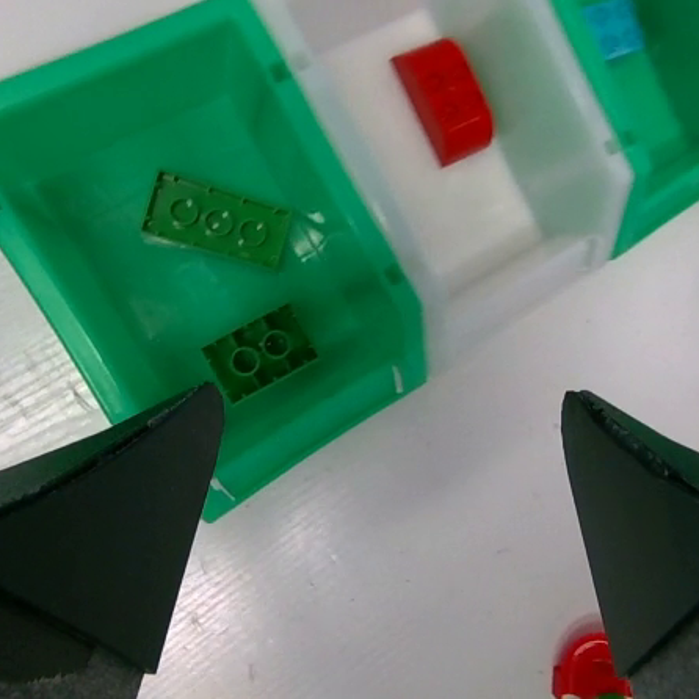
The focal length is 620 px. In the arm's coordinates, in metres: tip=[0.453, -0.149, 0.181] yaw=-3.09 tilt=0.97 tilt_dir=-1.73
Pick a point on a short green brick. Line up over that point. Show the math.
Short green brick: pixel (260, 351)
Spot straight below the gripper: (308, 379)
Gap right in the image: about -0.023 m
Gap up in the image: about 0.013 m
Image right, in the arm's axes = (cos(yaw), sin(yaw)) = (cos(-3.09), sin(-3.09)) = (-0.999, -0.052)
Image up, in the arm's axes = (-sin(yaw), cos(yaw)) = (0.052, -0.999)
Move = gap right * image right + gap up * image up = -0.023 * (-0.999, -0.052) + 0.013 * (0.052, -0.999) = (0.024, -0.012) m
Goal = tip + move = (0.453, -0.149) + (0.024, -0.012) = (0.477, -0.161) m
Distance to move = sqrt(0.024^2 + (-0.012)^2) = 0.027 m
Already lined up (within 0.02 m)? 0.027 >= 0.02, so no
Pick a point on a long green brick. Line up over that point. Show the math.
Long green brick: pixel (217, 217)
Spot straight below the gripper: (308, 379)
Gap right in the image: about -0.045 m
Gap up in the image: about 0.076 m
Image right, in the arm's axes = (cos(yaw), sin(yaw)) = (cos(-3.09), sin(-3.09)) = (-0.999, -0.052)
Image up, in the arm's axes = (-sin(yaw), cos(yaw)) = (0.052, -0.999)
Move = gap right * image right + gap up * image up = -0.045 * (-0.999, -0.052) + 0.076 * (0.052, -0.999) = (0.049, -0.074) m
Goal = tip + move = (0.453, -0.149) + (0.049, -0.074) = (0.502, -0.223) m
Distance to move = sqrt(0.049^2 + (-0.074)^2) = 0.089 m
Already lined up (within 0.02 m)? 0.089 >= 0.02, so no
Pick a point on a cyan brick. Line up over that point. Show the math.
Cyan brick: pixel (615, 25)
Spot straight below the gripper: (308, 379)
Gap right in the image: about 0.168 m
Gap up in the image: about 0.202 m
Image right, in the arm's axes = (cos(yaw), sin(yaw)) = (cos(-3.09), sin(-3.09)) = (-0.999, -0.052)
Image up, in the arm's axes = (-sin(yaw), cos(yaw)) = (0.052, -0.999)
Move = gap right * image right + gap up * image up = 0.168 * (-0.999, -0.052) + 0.202 * (0.052, -0.999) = (-0.157, -0.211) m
Goal = tip + move = (0.453, -0.149) + (-0.157, -0.211) = (0.296, -0.360) m
Distance to move = sqrt((-0.157)^2 + (-0.211)^2) = 0.263 m
Already lined up (within 0.02 m)? 0.263 >= 0.02, so no
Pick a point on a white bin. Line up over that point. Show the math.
White bin: pixel (519, 268)
Spot straight below the gripper: (308, 379)
Gap right in the image: about 0.104 m
Gap up in the image: about 0.058 m
Image right, in the arm's axes = (cos(yaw), sin(yaw)) = (cos(-3.09), sin(-3.09)) = (-0.999, -0.052)
Image up, in the arm's axes = (-sin(yaw), cos(yaw)) = (0.052, -0.999)
Move = gap right * image right + gap up * image up = 0.104 * (-0.999, -0.052) + 0.058 * (0.052, -0.999) = (-0.101, -0.063) m
Goal = tip + move = (0.453, -0.149) + (-0.101, -0.063) = (0.352, -0.212) m
Distance to move = sqrt((-0.101)^2 + (-0.063)^2) = 0.119 m
Already lined up (within 0.02 m)? 0.119 >= 0.02, so no
